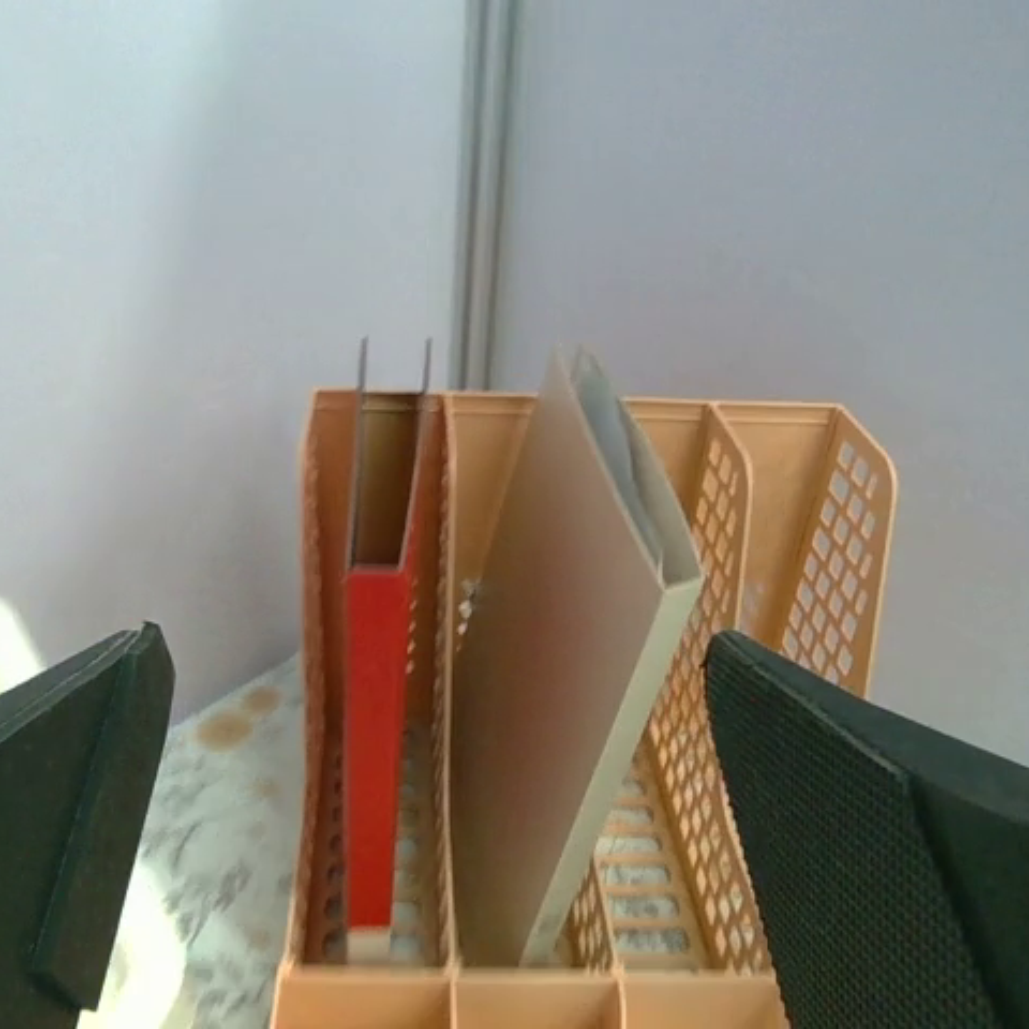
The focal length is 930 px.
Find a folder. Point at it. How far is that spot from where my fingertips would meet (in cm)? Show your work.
Where the fingertips would meet: at (432, 640), depth ≈ 14.9 cm
Folder: at (393, 438), depth ≈ 54.9 cm
Forward = object depth − fingertip depth = 54.9 − 14.9 = 40.0 cm
Right of the fingertips ≈ -2.9 cm
Down from the fingertips ≈ -7.0 cm
Total distance = √(forward² + right² + down²) = √(40.0² + (-2.9)² + (-7.0)²) = 40.7 cm
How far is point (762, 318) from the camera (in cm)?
62.5
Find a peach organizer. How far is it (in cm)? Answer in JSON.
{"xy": [779, 470], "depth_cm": 57.9}
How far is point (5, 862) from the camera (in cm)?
9.4
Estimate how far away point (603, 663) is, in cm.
38.4
